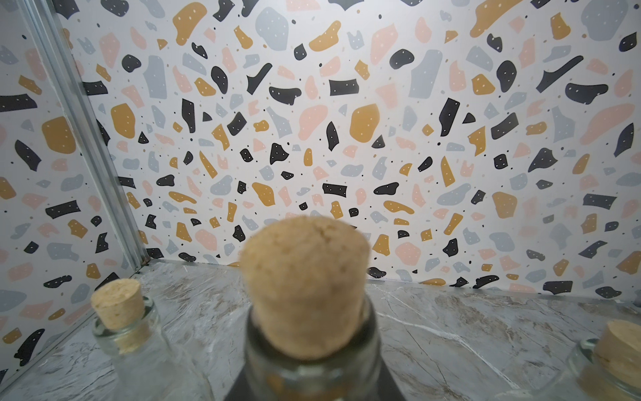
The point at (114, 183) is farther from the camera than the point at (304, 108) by 9 cm.
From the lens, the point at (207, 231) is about 55 cm away.
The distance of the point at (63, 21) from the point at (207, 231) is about 45 cm.
